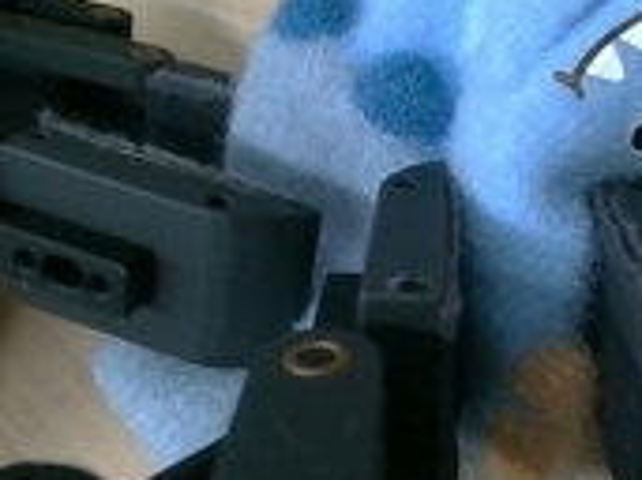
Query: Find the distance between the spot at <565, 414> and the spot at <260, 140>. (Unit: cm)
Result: Around 6.1 centimeters, point to point.
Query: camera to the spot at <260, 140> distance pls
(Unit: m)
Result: Maybe 0.121 meters.
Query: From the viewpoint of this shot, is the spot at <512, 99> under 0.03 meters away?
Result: no
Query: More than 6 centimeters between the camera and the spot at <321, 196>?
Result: yes
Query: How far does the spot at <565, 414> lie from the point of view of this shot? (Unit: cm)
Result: About 8.2 centimeters from the camera.
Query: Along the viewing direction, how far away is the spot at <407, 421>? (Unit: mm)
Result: 69 millimeters or so.
